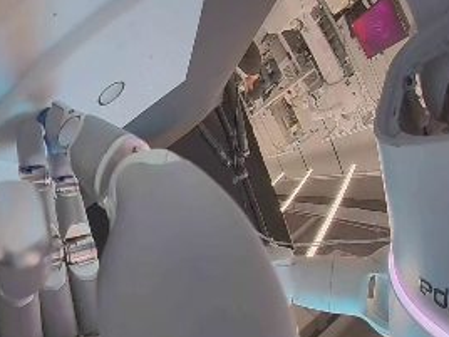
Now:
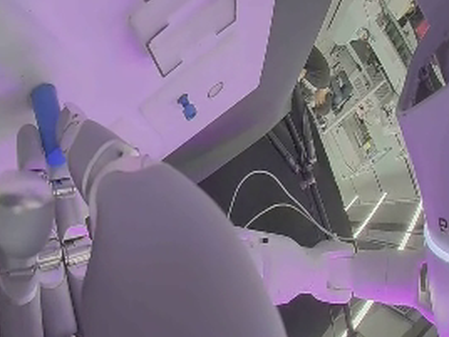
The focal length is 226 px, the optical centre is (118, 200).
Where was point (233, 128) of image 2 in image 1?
[154, 128]
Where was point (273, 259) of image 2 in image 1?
hidden
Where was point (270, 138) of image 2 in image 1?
[200, 130]
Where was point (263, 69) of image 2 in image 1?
[194, 57]
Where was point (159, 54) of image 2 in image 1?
out of view
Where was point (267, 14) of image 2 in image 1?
out of view
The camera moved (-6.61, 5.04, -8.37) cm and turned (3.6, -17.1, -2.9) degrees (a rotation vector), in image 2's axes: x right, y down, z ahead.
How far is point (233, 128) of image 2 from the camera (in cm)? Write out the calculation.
Same point in image 1: (154, 128)
Lens distortion: too large to triangulate
Depth ≈ 42.0 cm
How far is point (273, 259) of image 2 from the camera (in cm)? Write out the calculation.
Same point in image 1: hidden, so can't triangulate
Depth ≈ 34.6 cm
